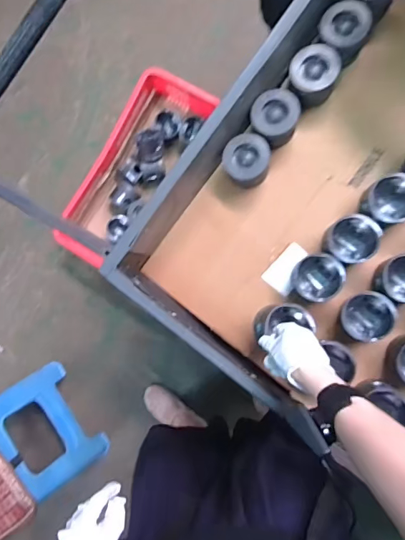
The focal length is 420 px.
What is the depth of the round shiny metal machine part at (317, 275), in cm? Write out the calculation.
Endpoints: (290, 277), (345, 277)
Actual size ≈ 10.3 cm
Size in the image = 345 − 290 = 55 px
Depth = focal length × actual size ÷ size in the image = 420 × 10.3 ÷ 55 = 78.7 cm
